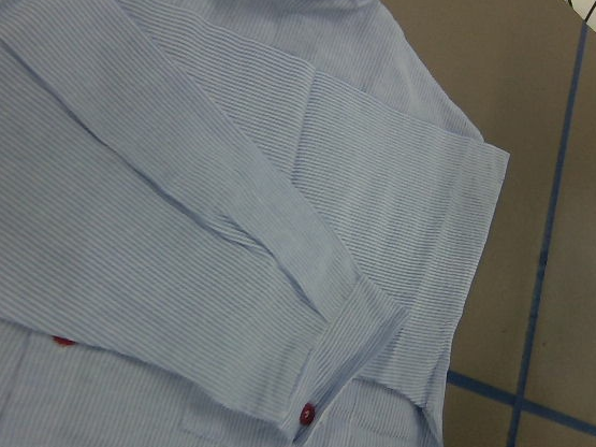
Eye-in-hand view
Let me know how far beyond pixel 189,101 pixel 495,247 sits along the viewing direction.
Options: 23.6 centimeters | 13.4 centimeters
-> 13.4 centimeters
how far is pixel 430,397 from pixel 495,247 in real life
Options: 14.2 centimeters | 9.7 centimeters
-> 14.2 centimeters
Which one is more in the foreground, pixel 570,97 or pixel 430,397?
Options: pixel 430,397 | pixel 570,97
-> pixel 430,397
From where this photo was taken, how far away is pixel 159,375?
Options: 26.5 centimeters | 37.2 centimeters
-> 26.5 centimeters
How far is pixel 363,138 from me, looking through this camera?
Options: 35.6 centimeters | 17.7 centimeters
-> 35.6 centimeters
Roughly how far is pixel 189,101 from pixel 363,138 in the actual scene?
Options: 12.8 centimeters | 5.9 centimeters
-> 12.8 centimeters
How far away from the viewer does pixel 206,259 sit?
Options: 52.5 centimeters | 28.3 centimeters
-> 28.3 centimeters
